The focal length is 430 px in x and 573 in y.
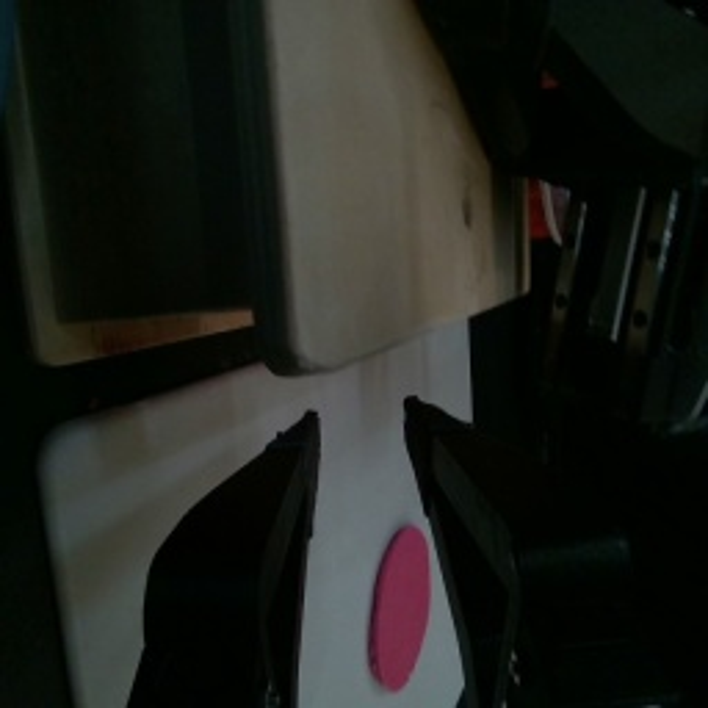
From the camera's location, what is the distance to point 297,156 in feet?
0.22

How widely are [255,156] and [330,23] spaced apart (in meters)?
0.03

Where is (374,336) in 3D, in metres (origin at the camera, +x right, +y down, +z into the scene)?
(0.004, -0.003, 0.087)

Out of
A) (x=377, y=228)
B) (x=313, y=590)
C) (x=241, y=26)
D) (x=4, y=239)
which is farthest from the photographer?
(x=313, y=590)

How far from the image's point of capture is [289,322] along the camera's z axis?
6.8cm

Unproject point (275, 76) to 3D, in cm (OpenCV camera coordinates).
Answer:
(-1.2, -3.1, 6.4)

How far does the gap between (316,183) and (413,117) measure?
4.0 centimetres

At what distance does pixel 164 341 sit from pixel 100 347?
0.03 metres

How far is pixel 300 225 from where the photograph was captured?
0.225 ft

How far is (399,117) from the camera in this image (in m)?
0.10

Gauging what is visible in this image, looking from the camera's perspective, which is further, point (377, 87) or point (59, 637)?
point (59, 637)

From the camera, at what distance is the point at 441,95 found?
0.11 metres

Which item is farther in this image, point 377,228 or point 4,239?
point 4,239

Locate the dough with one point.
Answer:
[402, 601]

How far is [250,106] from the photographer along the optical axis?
0.212ft

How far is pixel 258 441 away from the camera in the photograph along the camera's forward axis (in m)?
0.20

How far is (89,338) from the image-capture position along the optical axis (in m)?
0.14
